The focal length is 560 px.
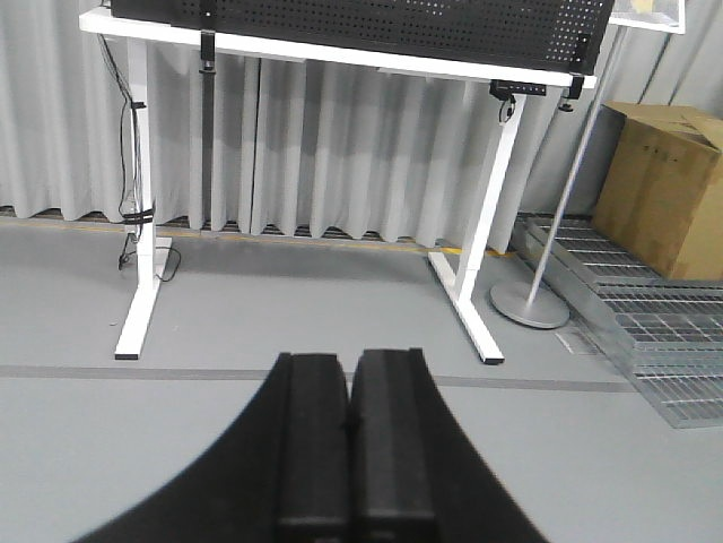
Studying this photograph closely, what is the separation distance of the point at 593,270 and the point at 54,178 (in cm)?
190.8

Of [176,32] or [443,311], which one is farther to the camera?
[443,311]

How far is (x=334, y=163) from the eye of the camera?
2.119 m

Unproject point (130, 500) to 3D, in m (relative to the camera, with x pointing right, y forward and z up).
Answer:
(-0.424, 1.093, -0.491)

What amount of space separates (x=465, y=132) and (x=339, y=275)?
73.0cm

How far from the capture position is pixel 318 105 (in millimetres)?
1999

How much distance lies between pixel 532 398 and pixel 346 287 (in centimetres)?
71.1

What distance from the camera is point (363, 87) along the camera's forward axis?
1.984 meters

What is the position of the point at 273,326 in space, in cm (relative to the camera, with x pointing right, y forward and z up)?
(-22.8, 169.7, -24.0)

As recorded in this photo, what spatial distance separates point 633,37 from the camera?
2138 millimetres

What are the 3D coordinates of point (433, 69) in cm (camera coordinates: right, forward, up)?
(19.2, 127.8, 40.5)

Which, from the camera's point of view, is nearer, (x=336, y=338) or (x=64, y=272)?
(x=336, y=338)

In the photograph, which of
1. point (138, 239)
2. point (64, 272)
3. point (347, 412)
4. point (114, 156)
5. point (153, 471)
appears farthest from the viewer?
point (114, 156)

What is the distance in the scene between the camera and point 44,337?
150.9cm

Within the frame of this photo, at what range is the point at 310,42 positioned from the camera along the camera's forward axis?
1236 mm

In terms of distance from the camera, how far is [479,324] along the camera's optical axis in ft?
6.006

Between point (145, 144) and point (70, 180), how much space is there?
654 mm

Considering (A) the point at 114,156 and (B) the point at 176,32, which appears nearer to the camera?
(B) the point at 176,32

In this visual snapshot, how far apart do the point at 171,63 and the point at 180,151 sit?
11.83 inches

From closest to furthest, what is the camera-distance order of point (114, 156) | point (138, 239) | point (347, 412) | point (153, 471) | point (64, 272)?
point (347, 412), point (153, 471), point (138, 239), point (64, 272), point (114, 156)

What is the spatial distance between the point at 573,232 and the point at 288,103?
1194 mm

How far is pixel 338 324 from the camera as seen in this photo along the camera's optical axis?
1.758 meters

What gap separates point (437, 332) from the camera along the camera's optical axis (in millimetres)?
1797
